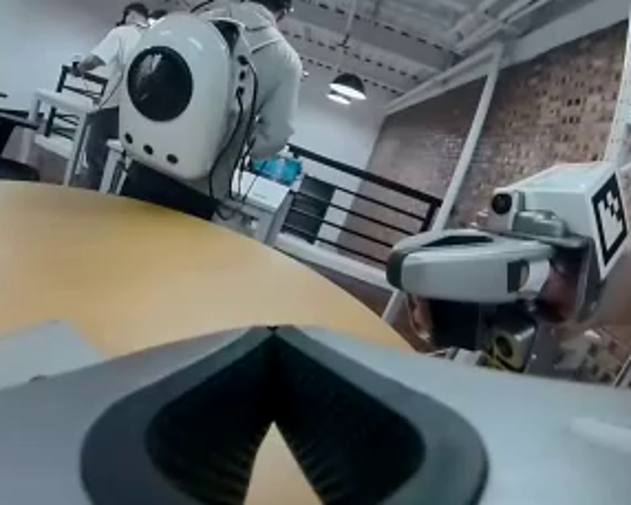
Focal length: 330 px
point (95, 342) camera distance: 25 centimeters.
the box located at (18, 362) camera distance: 18 centimeters.
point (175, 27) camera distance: 52 centimeters.
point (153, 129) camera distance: 62 centimeters.
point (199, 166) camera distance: 67 centimeters.
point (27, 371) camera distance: 18 centimeters.
